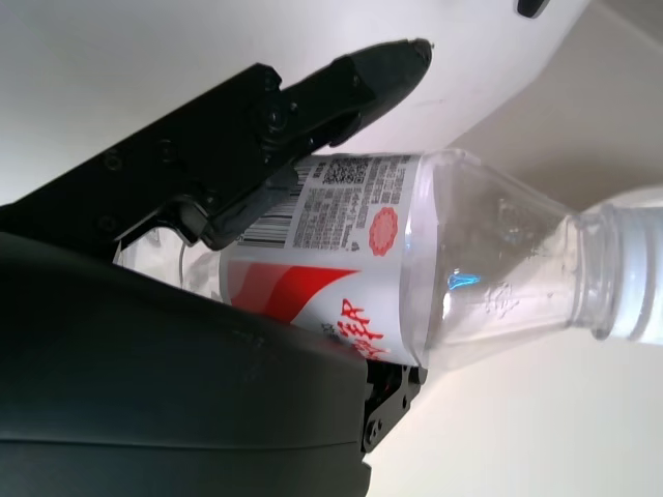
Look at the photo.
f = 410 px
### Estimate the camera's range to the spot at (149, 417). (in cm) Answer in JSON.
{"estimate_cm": 5.5}

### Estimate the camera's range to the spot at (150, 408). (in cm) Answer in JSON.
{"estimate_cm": 5.5}

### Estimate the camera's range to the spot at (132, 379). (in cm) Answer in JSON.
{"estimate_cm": 5.3}

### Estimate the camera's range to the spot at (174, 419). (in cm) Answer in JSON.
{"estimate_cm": 5.7}

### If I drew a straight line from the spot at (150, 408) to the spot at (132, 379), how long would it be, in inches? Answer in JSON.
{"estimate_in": 0.2}

